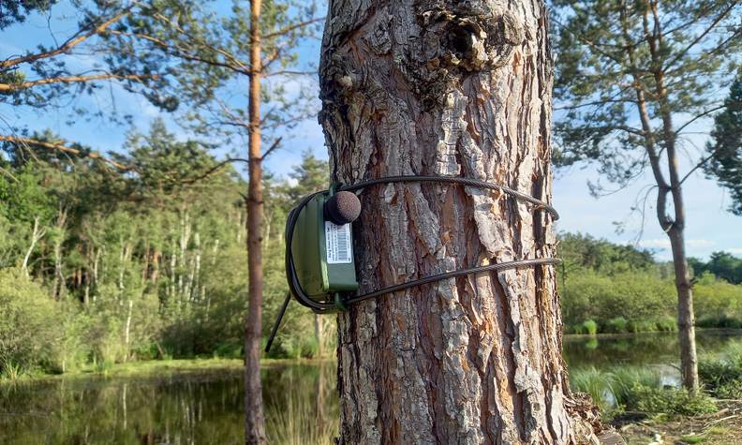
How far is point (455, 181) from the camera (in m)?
0.905
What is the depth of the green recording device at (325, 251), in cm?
91.8
